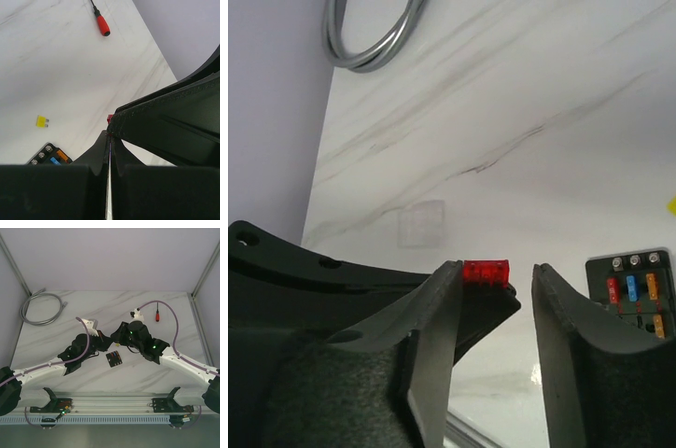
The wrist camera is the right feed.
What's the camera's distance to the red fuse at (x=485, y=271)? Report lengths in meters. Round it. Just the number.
0.15
